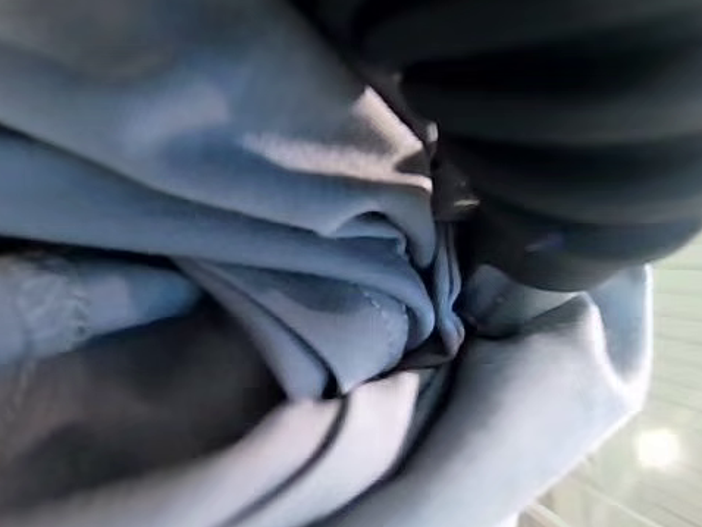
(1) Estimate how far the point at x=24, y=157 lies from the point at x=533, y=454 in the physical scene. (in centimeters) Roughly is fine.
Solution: 11 cm
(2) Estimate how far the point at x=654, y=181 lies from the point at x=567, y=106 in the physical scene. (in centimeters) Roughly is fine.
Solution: 2 cm
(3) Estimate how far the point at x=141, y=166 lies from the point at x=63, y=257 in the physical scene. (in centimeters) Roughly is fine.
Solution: 2 cm
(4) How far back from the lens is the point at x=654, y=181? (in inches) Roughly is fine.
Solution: 3 in
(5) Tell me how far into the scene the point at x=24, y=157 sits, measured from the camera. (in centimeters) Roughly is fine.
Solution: 6 cm
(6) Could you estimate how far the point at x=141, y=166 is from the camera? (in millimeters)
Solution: 69 mm
